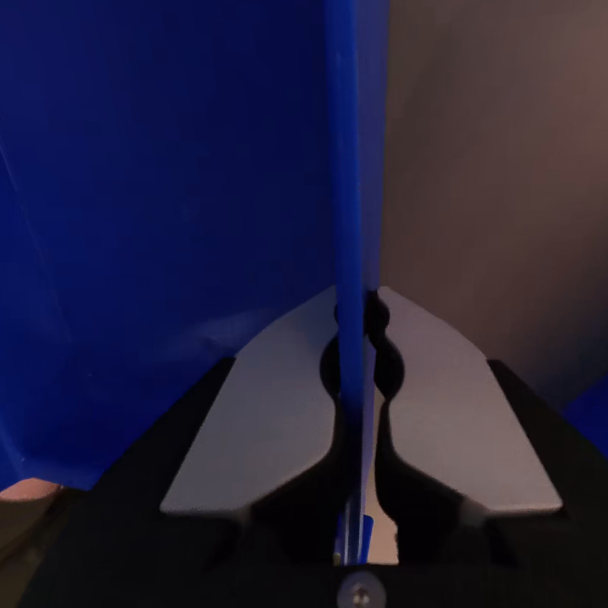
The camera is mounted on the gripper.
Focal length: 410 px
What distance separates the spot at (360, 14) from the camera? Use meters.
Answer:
roughly 0.07 m
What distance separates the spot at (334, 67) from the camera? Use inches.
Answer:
roughly 3 in
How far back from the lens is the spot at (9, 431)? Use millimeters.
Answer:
roughly 235 mm
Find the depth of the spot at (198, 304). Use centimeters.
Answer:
roughly 21 cm
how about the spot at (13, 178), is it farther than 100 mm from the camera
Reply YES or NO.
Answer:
YES
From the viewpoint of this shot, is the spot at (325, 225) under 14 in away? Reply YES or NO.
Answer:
YES
